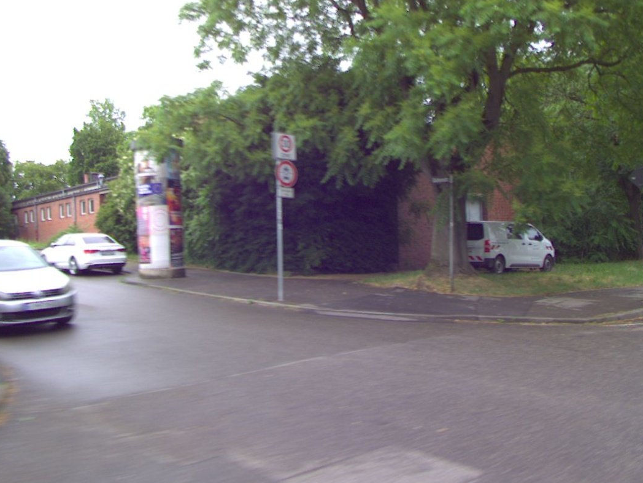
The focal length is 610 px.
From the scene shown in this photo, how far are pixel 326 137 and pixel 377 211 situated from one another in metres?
5.97

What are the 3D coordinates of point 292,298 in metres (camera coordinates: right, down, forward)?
(-0.66, 1.22, 13.50)

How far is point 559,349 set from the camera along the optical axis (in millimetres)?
8569

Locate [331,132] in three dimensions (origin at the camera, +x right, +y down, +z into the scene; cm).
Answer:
(25, -314, 1837)

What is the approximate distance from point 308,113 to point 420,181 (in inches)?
360

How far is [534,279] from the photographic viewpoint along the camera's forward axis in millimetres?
18864

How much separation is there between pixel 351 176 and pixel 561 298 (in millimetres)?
5789

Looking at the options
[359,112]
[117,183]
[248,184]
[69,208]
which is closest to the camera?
[359,112]

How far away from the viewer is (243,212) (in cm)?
2015

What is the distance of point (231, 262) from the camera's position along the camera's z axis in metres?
21.1

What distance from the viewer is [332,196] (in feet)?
63.2

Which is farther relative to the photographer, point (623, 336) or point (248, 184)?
point (248, 184)

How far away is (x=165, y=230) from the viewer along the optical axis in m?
18.1

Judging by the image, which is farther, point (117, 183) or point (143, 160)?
point (117, 183)

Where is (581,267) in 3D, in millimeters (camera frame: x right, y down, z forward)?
(9876, 965, 24490)

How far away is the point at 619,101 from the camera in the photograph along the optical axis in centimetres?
2087

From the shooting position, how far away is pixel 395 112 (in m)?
15.3

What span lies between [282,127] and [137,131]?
3.94 m

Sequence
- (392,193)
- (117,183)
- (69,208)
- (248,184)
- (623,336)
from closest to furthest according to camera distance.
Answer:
(623,336) → (248,184) → (392,193) → (117,183) → (69,208)

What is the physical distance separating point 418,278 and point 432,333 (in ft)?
20.9

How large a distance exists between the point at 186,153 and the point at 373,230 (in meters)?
8.29

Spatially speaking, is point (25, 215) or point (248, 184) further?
point (25, 215)

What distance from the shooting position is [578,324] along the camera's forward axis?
37.5ft
